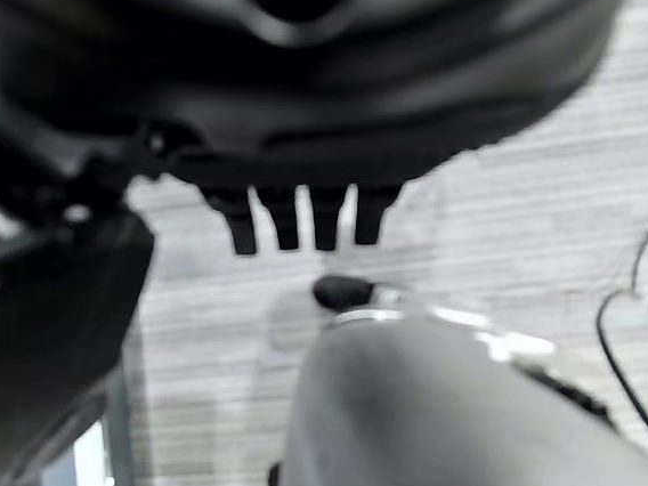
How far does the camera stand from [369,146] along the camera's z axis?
2.48 inches

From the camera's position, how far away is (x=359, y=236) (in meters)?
0.15

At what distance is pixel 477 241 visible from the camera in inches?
23.55

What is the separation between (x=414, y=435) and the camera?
120mm

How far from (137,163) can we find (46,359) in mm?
59

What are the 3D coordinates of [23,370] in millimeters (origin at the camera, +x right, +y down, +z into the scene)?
(-74, 31, 83)

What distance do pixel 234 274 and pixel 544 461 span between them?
56.4 cm

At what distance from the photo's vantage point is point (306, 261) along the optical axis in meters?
0.61

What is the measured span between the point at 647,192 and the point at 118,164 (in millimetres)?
796

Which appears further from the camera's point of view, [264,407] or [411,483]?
[264,407]

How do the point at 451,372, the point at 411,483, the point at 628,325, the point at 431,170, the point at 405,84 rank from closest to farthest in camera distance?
the point at 405,84, the point at 431,170, the point at 411,483, the point at 451,372, the point at 628,325

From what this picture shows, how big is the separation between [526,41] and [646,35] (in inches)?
33.75

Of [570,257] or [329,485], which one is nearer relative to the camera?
[329,485]

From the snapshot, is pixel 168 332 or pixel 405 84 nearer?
pixel 405 84

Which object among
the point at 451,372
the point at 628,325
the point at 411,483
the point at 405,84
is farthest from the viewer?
the point at 628,325

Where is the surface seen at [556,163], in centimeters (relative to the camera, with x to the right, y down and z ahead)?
(40.2, -13.7, 60.3)

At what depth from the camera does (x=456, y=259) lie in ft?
1.96

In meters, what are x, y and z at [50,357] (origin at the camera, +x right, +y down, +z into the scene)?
(-0.070, 0.030, 0.087)

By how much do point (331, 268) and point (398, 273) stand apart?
0.12m

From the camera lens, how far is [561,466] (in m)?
0.10

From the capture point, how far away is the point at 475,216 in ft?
1.98

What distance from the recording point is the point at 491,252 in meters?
0.59

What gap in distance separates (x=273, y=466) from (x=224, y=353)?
0.688ft
